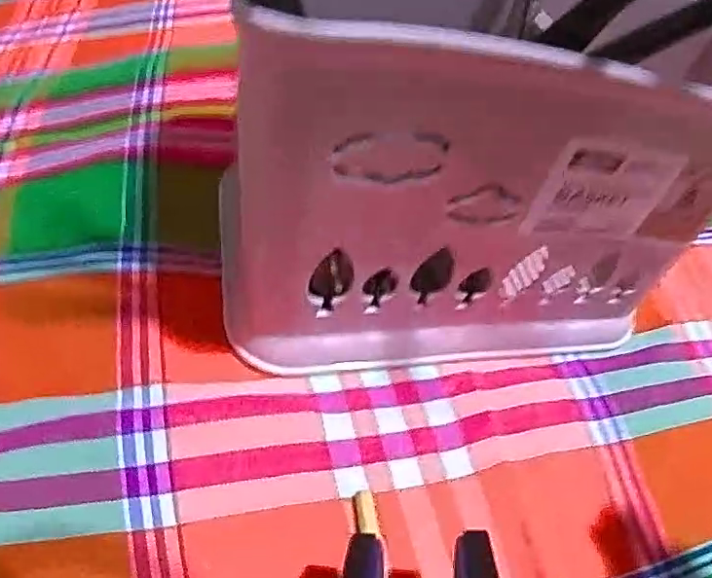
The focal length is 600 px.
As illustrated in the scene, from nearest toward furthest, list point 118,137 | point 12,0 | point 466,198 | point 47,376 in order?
point 466,198 → point 47,376 → point 118,137 → point 12,0

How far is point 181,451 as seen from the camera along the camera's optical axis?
0.498ft

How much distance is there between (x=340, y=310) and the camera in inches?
6.54

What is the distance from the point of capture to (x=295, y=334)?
0.171 metres

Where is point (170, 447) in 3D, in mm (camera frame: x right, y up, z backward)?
(-50, -41, -152)

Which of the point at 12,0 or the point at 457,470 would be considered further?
the point at 12,0

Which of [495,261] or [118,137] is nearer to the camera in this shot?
[495,261]

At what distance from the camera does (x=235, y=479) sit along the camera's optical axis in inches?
5.90

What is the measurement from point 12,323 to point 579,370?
18.5 cm

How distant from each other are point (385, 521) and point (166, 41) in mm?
275

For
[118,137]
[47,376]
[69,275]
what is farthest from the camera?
[118,137]

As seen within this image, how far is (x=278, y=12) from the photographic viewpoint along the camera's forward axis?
9.7cm

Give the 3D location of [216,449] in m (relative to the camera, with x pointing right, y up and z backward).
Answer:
(-0.038, -0.042, -0.154)

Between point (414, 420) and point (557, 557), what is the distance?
2.24 inches

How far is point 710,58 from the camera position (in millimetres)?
154

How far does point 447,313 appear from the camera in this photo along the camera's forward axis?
175 mm

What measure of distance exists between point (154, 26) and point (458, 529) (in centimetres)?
31.7

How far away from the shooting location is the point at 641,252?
0.166 meters

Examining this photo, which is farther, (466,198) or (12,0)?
(12,0)

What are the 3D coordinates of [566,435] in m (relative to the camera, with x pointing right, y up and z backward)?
(0.065, -0.044, -0.172)

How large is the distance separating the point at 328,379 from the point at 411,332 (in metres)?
0.028

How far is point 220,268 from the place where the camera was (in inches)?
7.67

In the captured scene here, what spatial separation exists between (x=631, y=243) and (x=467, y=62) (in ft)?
0.286
